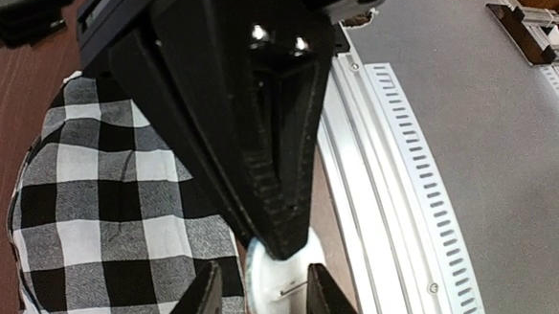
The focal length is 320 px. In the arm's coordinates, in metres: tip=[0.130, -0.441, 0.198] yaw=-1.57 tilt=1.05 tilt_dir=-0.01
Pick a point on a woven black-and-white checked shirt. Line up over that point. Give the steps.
Woven black-and-white checked shirt: at (113, 227)
Where the gripper would land: (264, 277)
Gap right in the image ~ -0.126 m
Gap up in the image ~ 0.050 m
Image right, in the arm's axes = (cos(yaw), sin(yaw)) = (cos(-1.57), sin(-1.57)) = (0.001, -1.000)
Image up, in the arm's axes = (-sin(yaw), cos(yaw)) = (1.000, 0.001)
Move = gap right * image right + gap up * image up = -0.126 * (0.001, -1.000) + 0.050 * (1.000, 0.001) = (0.050, 0.126) m
Target = tip + move = (0.130, -0.441) + (0.050, 0.126) = (0.180, -0.315) m
Distance to move = sqrt(0.050**2 + 0.126**2) = 0.136 m
Lined up to begin with (within 0.02 m)? 0.136 >= 0.02, so no
